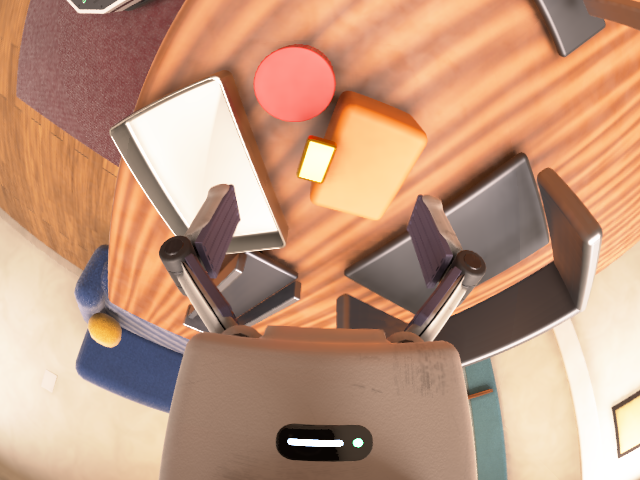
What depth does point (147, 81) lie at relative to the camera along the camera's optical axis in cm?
17.3

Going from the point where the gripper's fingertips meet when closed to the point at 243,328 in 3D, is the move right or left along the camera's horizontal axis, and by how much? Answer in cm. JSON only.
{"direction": "left", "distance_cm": 2.6}

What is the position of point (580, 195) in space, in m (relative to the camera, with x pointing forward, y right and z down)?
(0.239, 0.398, -0.068)

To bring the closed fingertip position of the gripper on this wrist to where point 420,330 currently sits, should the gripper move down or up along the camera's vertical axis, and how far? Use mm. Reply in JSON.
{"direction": "down", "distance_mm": 50}

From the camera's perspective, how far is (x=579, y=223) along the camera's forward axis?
4.80 inches

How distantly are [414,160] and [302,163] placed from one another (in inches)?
3.36

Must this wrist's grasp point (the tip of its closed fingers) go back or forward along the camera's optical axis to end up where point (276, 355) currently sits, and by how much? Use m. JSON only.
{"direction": "back", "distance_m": 0.083}

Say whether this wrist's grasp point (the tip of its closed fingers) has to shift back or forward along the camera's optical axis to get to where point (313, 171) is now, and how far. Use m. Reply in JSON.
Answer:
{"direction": "forward", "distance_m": 0.047}

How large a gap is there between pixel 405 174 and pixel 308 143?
81 mm

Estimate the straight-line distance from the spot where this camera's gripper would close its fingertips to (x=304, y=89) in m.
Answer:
0.096

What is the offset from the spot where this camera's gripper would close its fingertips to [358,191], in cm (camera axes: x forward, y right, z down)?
(6.8, 2.8, -2.1)

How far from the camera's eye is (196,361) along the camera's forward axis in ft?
0.162

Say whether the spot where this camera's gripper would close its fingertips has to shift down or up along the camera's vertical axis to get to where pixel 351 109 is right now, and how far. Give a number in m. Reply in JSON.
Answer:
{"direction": "up", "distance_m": 0.069}

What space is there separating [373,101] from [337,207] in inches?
3.73

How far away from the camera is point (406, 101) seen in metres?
0.193

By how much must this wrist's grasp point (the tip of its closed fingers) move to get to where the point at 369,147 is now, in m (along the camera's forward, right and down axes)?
(0.039, 0.033, -0.048)

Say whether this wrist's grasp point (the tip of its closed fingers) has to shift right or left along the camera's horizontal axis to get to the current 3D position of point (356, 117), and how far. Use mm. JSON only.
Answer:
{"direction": "right", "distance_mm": 22}

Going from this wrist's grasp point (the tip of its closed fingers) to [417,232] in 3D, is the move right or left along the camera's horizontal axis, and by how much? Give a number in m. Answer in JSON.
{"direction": "right", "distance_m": 0.048}

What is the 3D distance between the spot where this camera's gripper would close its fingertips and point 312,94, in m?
0.093

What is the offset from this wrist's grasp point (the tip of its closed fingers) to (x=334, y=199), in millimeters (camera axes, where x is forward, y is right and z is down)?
(75, 9, -15)
